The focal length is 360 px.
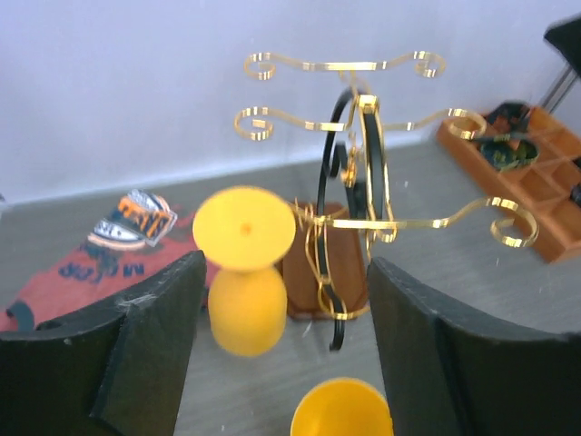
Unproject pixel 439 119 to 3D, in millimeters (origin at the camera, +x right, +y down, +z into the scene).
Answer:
(326, -219, 773)

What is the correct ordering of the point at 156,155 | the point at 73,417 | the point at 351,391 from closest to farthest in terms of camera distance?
1. the point at 73,417
2. the point at 351,391
3. the point at 156,155

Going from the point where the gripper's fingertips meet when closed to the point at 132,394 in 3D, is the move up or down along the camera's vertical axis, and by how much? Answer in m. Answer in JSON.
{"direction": "down", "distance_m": 0.023}

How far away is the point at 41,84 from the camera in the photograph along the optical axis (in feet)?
1.590

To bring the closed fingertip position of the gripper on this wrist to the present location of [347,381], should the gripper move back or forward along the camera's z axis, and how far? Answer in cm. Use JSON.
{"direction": "forward", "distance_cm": 14.8}

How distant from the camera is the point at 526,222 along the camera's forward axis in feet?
2.039

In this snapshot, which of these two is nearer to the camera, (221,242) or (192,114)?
(221,242)

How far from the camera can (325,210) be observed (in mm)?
623

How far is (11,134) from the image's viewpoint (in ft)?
1.715

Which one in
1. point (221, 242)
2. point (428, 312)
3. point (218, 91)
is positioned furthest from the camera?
point (218, 91)

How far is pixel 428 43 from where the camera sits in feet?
2.042

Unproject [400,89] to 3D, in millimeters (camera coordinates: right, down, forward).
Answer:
(213, -251, 682)

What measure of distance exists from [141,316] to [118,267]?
0.480 meters

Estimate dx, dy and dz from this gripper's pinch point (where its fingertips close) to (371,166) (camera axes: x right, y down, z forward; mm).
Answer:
(72, -62, 156)

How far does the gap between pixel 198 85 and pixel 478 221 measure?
0.535m

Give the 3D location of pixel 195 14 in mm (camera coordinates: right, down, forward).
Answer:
(-129, -278, 479)

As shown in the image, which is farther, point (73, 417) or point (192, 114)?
point (192, 114)

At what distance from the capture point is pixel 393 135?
30.27 inches

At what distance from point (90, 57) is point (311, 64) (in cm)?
32.6

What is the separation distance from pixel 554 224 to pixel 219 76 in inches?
25.11

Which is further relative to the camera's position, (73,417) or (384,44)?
(384,44)

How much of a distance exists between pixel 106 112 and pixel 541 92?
0.913 metres

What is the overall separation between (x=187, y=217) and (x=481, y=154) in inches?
22.21

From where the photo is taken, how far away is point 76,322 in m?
0.075

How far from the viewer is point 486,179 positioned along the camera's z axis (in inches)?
26.55

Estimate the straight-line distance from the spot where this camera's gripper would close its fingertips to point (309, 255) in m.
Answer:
0.406

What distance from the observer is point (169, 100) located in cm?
55.7
